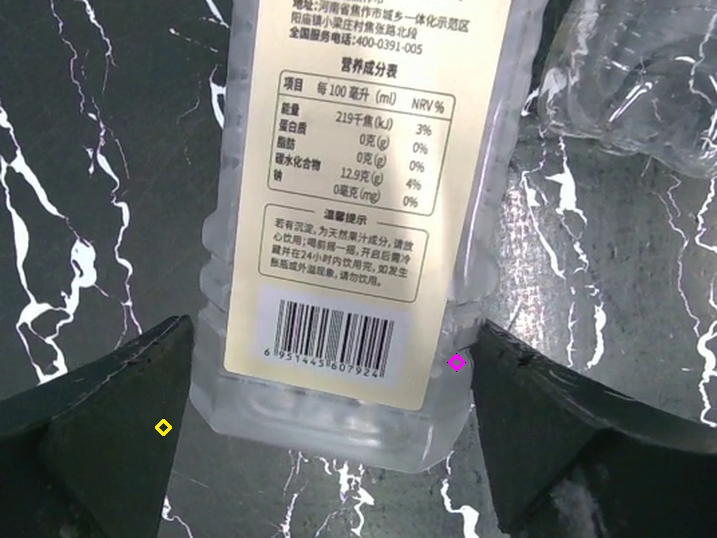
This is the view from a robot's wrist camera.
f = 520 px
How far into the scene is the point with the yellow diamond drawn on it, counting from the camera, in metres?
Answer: about 0.12 m
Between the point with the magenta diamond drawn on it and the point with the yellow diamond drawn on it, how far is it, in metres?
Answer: about 0.07 m
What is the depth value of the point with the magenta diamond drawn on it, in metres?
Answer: about 0.13 m
